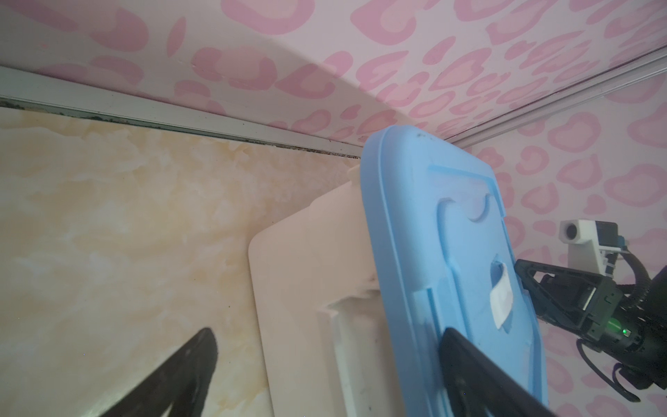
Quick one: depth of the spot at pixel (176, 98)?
22.7 cm
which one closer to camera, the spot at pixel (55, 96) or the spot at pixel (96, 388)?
the spot at pixel (96, 388)
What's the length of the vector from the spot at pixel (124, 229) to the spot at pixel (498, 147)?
69.0 cm
